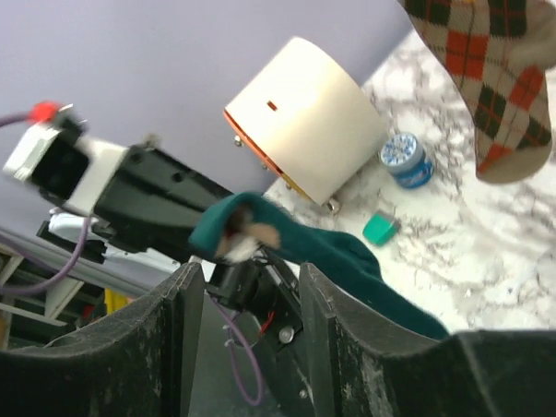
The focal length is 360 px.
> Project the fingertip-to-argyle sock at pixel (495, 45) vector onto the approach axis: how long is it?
19.2 cm
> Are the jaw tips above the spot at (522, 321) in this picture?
yes
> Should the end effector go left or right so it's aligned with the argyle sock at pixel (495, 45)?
right
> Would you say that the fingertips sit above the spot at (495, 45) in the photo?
no
